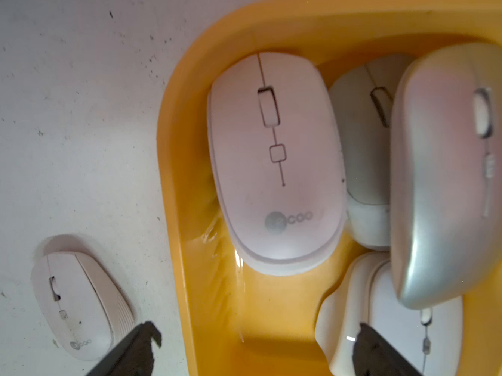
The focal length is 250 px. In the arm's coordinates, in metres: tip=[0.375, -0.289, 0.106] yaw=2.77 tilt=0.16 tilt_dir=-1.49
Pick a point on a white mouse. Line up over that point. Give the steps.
White mouse: pixel (80, 300)
Going straight down, the gripper lands at: (260, 231)
Error right in the picture ≈ -0.134 m
Error up in the picture ≈ -0.049 m
Picture right, in the arm's axes = (cos(yaw), sin(yaw)) = (cos(2.77), sin(2.77)) = (-0.932, 0.363)
Picture up, in the arm's axes = (-sin(yaw), cos(yaw)) = (-0.363, -0.932)
Move = error right × picture right + error up × picture up = -0.134 × (-0.932, 0.363) + (-0.049) × (-0.363, -0.932) = (0.143, -0.003) m
New position = tip + move = (0.375, -0.289) + (0.143, -0.003) = (0.518, -0.292) m
Distance to move = √(0.143² + (-0.003)²) = 0.143 m
Lined up before moving (within 0.02 m)? 0.143 ≥ 0.02, so no
